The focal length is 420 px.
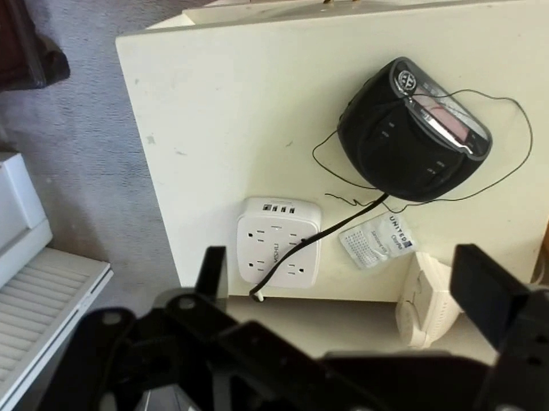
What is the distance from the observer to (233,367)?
88mm

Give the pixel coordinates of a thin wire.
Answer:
[531, 137]

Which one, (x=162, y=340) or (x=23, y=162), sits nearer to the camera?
(x=162, y=340)

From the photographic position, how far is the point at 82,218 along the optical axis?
152.5 cm

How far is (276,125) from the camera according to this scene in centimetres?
45.7

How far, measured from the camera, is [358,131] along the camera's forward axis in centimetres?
40.1

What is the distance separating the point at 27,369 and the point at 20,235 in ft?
1.564

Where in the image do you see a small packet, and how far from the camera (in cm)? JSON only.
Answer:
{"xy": [380, 242], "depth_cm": 51.4}

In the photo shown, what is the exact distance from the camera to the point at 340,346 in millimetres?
558

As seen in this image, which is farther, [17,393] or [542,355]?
[17,393]

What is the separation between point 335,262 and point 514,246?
8.27 inches

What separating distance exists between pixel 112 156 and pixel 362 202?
1.086m

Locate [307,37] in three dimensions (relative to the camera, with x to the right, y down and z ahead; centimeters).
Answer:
(3.2, -16.2, 40.5)

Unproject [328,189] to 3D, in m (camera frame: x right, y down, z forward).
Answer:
(0.063, -0.019, 0.492)

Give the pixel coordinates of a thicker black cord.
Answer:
(338, 226)

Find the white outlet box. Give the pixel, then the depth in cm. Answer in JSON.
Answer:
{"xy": [263, 226], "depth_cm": 48.3}

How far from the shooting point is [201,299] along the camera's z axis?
117mm

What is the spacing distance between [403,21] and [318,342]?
400 mm

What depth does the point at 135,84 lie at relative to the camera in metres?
0.456

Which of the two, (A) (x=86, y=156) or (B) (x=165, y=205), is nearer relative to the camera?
(B) (x=165, y=205)

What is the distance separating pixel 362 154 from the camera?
1.354 feet
